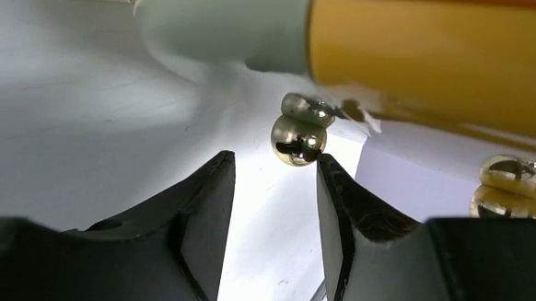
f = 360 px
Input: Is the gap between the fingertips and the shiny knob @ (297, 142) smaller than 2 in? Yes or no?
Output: Yes.
